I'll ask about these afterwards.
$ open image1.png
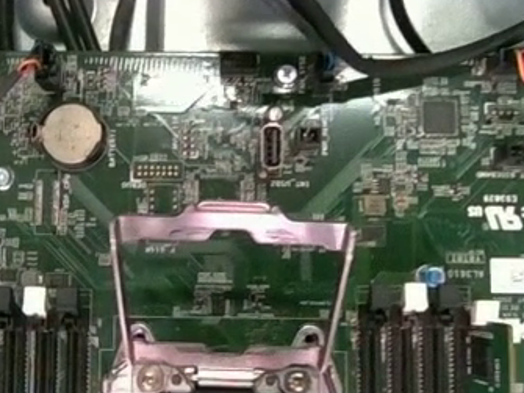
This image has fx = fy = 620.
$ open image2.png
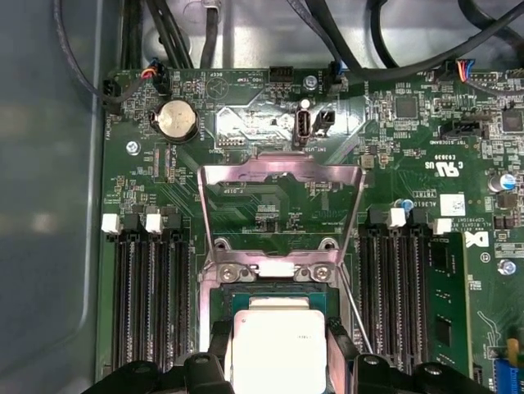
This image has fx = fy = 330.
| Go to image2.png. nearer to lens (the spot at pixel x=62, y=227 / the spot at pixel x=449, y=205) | The spot at pixel x=62, y=227. |
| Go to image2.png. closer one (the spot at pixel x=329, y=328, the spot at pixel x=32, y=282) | The spot at pixel x=32, y=282. |
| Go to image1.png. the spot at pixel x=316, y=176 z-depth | 209 mm. |
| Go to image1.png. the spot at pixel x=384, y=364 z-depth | 199 mm. |
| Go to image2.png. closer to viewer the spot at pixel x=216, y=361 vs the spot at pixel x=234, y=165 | The spot at pixel x=216, y=361. |
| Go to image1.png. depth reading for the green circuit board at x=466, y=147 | 215 mm. |
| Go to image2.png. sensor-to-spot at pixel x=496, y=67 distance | 188 mm. |
